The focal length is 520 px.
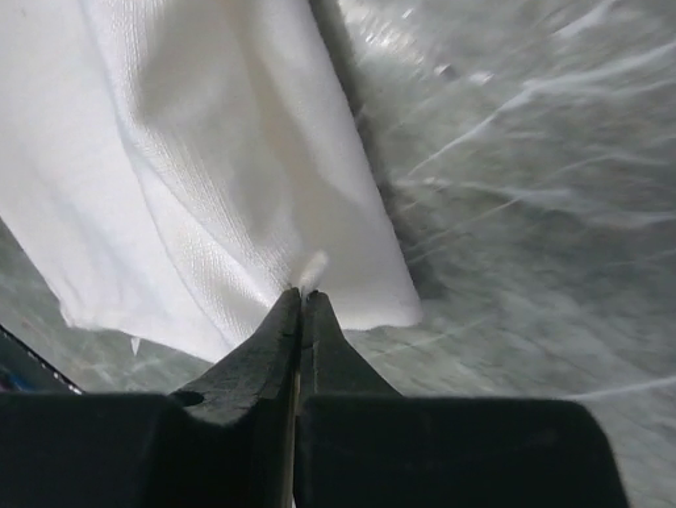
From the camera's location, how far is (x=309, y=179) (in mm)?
170

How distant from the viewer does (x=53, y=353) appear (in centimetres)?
38.5

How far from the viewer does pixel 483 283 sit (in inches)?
7.23

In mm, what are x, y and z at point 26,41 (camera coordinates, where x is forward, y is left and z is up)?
(211, 132, 90)

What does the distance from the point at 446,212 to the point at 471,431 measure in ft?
0.481

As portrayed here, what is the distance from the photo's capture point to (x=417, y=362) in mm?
219

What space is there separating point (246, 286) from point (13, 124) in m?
0.170

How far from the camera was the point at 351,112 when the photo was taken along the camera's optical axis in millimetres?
169

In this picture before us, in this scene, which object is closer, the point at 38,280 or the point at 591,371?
the point at 591,371

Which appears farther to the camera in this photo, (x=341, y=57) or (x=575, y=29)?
(x=341, y=57)

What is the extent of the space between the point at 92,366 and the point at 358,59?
31.0 cm

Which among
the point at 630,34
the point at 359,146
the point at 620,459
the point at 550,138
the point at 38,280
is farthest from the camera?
the point at 38,280

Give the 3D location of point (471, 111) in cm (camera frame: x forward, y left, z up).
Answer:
(15.2, -3.9, 4.2)

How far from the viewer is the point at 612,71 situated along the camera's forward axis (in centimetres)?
13.2

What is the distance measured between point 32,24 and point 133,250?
10.9 cm

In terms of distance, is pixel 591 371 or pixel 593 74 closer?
pixel 593 74

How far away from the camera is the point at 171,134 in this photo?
0.150 metres

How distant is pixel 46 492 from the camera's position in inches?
1.17

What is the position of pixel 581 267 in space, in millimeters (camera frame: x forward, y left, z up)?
(164, -77, -4)

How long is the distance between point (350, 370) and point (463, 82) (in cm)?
9.8

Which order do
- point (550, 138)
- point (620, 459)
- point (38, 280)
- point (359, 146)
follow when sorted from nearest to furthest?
point (550, 138) → point (359, 146) → point (620, 459) → point (38, 280)

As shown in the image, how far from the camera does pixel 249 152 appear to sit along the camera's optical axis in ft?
0.528
